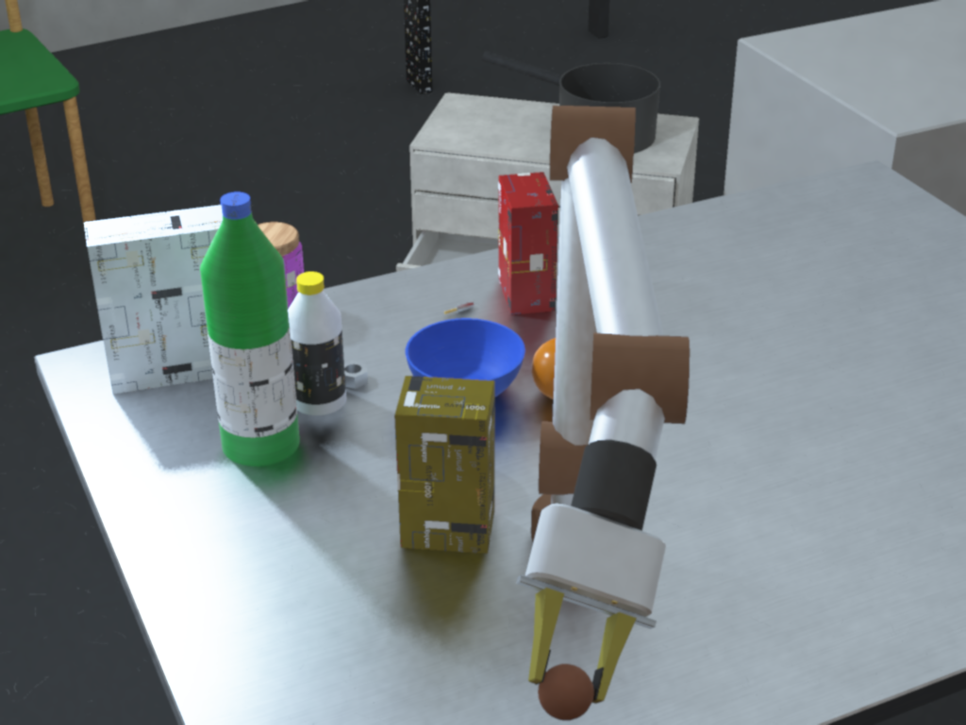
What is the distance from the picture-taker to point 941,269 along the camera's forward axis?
2.063 metres

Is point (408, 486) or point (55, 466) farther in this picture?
point (55, 466)

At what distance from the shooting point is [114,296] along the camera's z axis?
175.5cm

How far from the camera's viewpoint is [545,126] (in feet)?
10.287

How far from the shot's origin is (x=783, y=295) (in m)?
2.007

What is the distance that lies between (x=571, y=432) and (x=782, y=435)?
34.8cm

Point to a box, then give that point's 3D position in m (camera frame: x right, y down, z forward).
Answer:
(445,463), at (-0.037, 0.101, 1.520)

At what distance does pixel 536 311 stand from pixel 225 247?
1.713 feet

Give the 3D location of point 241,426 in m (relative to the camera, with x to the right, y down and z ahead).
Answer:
(-0.264, 0.070, 1.676)

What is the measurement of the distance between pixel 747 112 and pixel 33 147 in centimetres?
181.0

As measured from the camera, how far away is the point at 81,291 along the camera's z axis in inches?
137.66

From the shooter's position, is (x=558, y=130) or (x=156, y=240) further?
(x=156, y=240)

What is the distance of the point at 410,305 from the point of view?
199.2 centimetres

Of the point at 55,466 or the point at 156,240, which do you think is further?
the point at 55,466

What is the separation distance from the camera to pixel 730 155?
303.6 centimetres

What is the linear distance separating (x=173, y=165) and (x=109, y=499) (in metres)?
2.506

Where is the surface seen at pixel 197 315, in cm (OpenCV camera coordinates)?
(-33.6, -5.5, 179.8)

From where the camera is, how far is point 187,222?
5.771 feet
